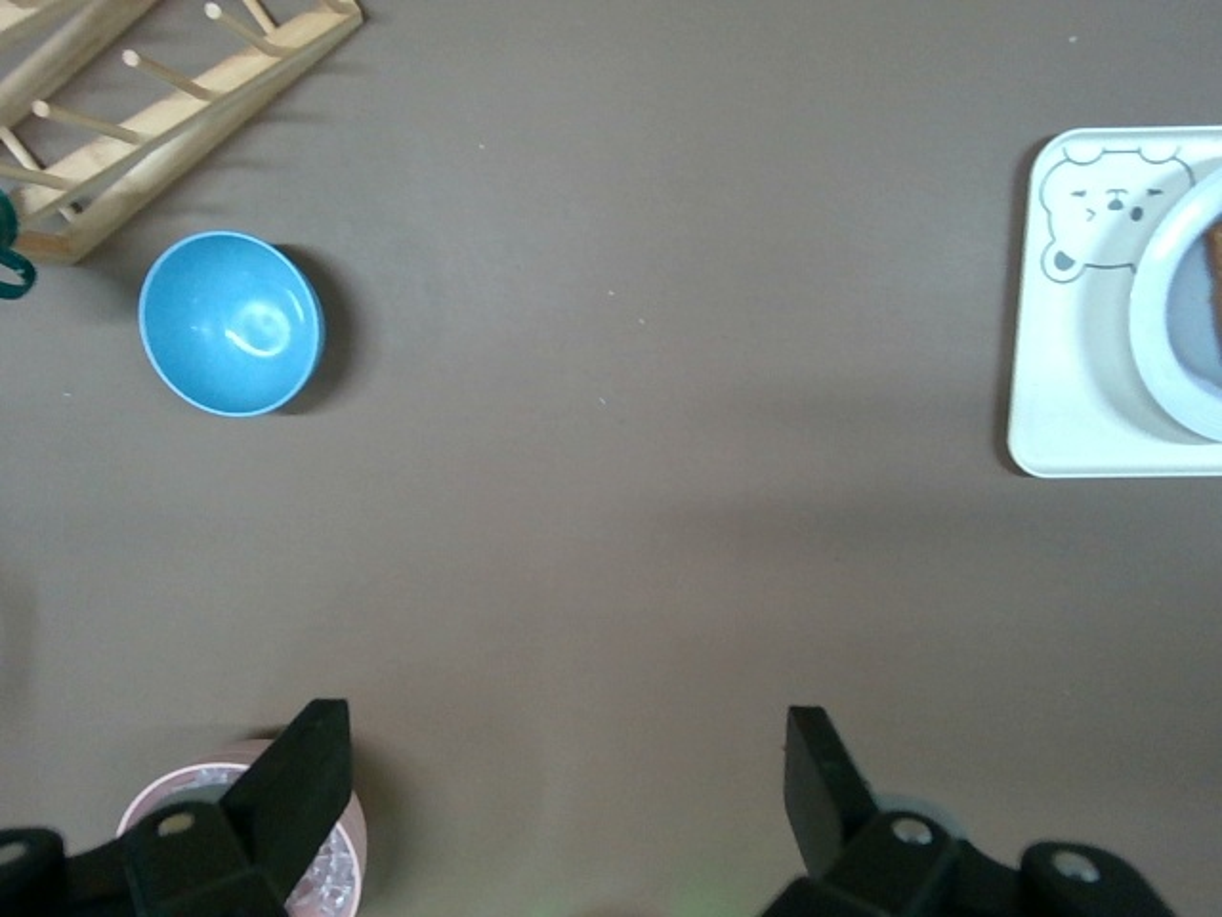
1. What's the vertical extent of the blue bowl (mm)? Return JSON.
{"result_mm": 51}
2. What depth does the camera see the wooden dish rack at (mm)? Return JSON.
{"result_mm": 572}
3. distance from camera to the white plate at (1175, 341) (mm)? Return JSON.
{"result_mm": 589}
